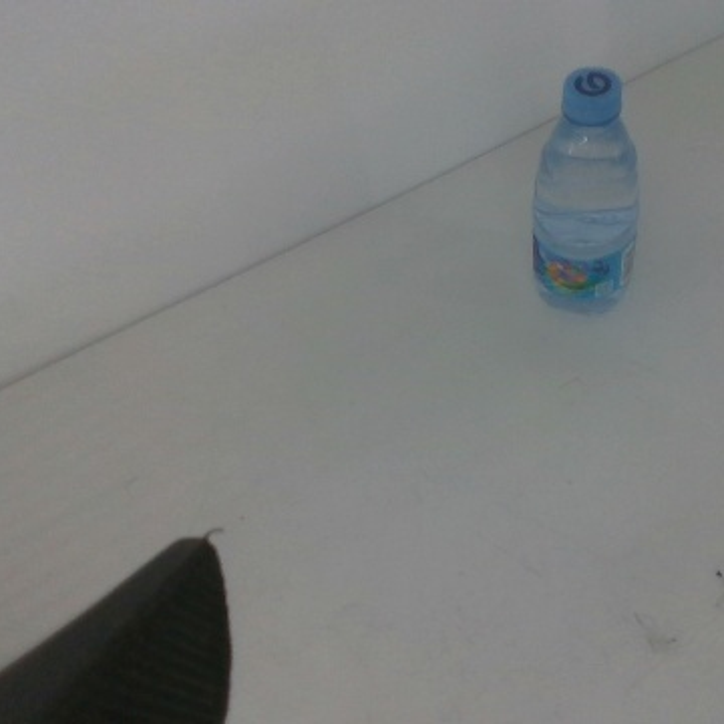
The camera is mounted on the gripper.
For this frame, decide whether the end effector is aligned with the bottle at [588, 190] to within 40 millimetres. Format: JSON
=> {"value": false}
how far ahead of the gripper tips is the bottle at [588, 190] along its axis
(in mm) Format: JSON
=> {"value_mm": 407}
